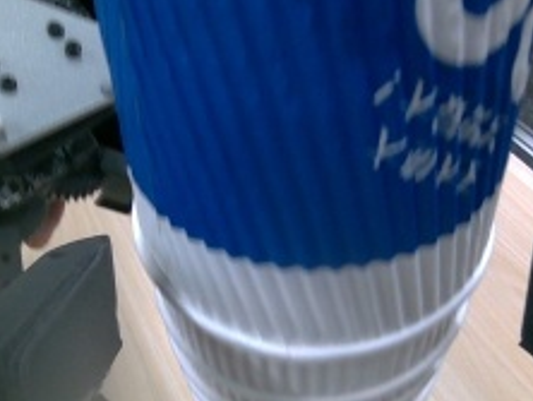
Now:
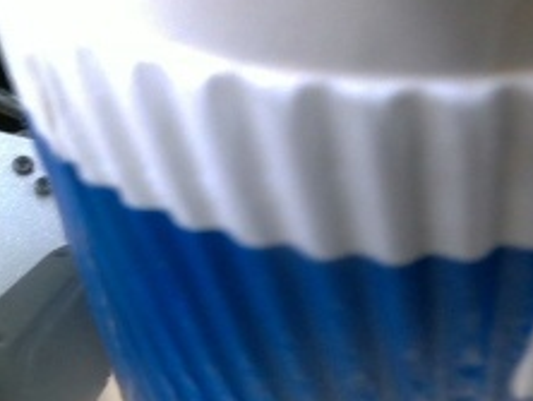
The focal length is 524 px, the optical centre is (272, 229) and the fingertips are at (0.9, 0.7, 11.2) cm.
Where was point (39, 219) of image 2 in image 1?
[67, 77]
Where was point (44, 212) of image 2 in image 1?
[71, 72]
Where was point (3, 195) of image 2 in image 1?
[38, 52]
